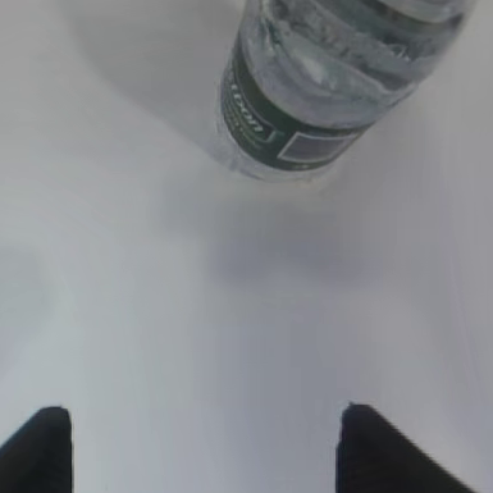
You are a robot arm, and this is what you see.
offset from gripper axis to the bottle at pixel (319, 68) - Right 3.1 cm, up 6.6 cm.
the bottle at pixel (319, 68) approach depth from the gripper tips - 7.7 cm.
